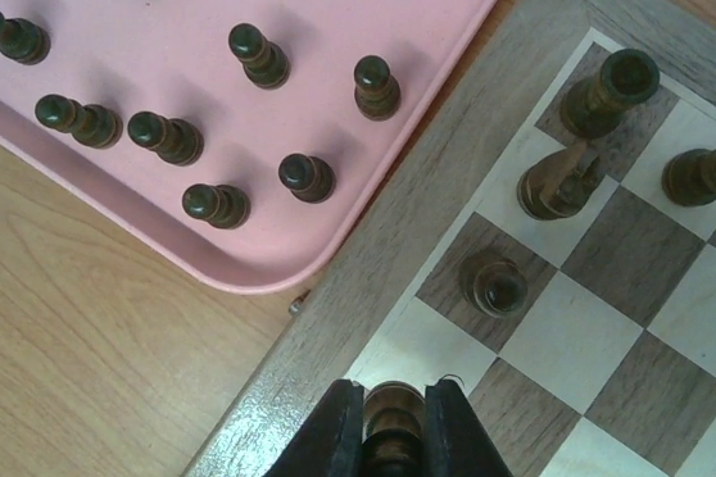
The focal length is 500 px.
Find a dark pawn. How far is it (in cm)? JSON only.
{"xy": [21, 40], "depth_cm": 17.2}
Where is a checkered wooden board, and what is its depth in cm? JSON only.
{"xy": [637, 399], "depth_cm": 14.3}
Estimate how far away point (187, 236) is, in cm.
17.4
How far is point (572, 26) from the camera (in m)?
0.148
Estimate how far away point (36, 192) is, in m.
0.184
